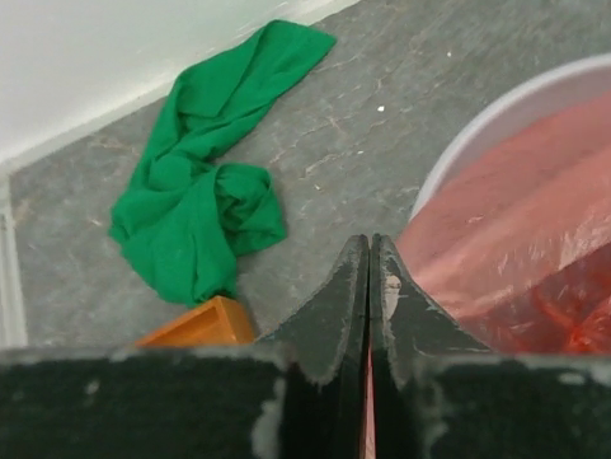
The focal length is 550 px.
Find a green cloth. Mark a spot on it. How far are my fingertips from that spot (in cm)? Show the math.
Where the fingertips would meet: pixel (370, 248), depth ≈ 14.9 cm
Green cloth: pixel (198, 191), depth ≈ 54.3 cm
Ahead = object depth − fingertip depth = 54.3 − 14.9 = 39.4 cm
Right of the fingertips ≈ -17.5 cm
Down from the fingertips ≈ -0.7 cm
Total distance = √(ahead² + right² + down²) = √(39.4² + (-17.5)² + (-0.7)²) = 43.1 cm
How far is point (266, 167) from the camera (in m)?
0.611
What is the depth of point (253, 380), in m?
0.033
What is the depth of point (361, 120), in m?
0.606
